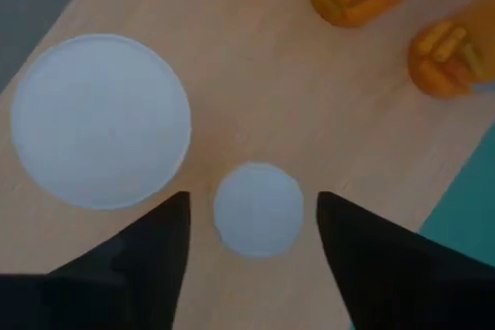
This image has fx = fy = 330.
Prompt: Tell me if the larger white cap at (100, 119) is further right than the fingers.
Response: no

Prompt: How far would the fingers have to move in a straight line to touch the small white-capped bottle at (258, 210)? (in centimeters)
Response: 2.0 cm

